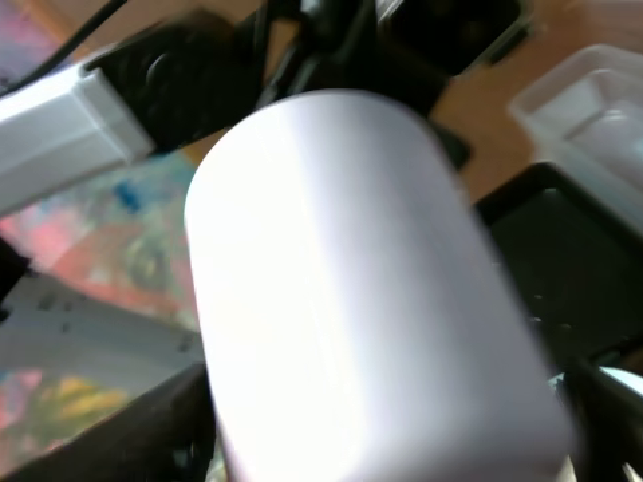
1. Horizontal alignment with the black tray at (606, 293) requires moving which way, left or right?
right
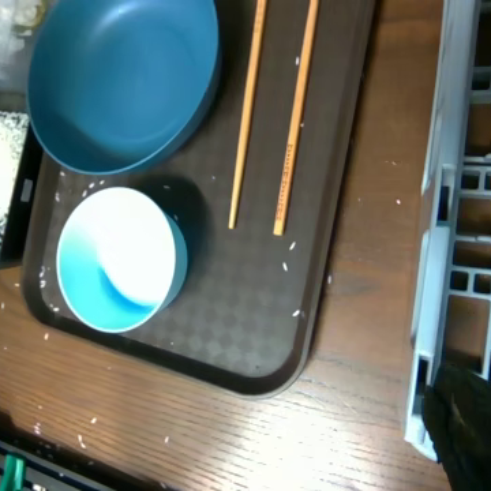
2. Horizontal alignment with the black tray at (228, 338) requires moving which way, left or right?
right
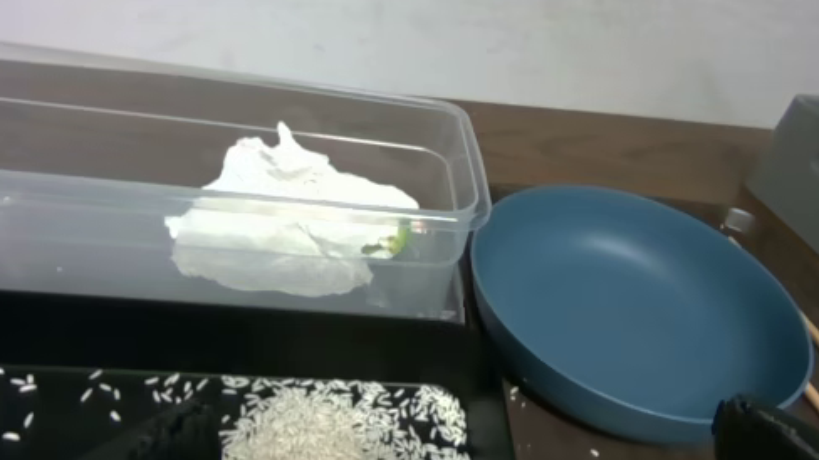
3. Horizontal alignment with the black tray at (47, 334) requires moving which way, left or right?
left
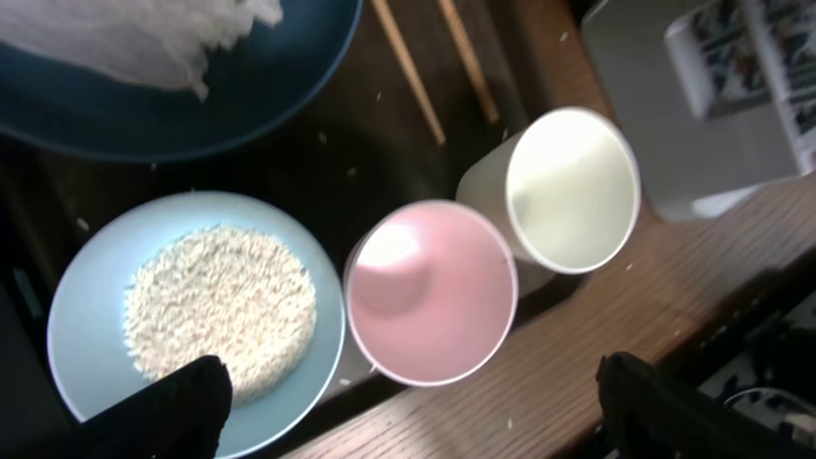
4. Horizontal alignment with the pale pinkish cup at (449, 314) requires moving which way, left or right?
right
